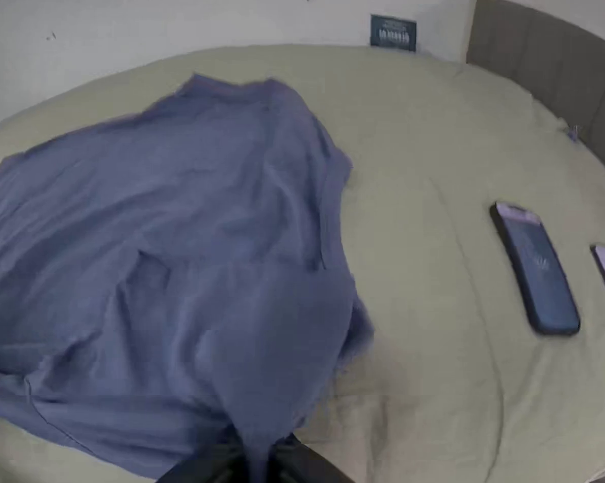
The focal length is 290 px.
Comparing the spot at (395, 125) and the spot at (115, 459), the more distant object is the spot at (395, 125).
When the spot at (127, 114) and the spot at (267, 233) are compared by distance to the camera, the closer is the spot at (267, 233).
The depth of the spot at (365, 221) is 10.0 inches.
The 3D distance between the spot at (252, 219) and the spot at (127, 114) comes to 16.4 inches.
The camera's distance to the spot at (297, 55) comes out to 27.3 inches.
The spot at (252, 219) has a depth from the camera of 9.0 inches.
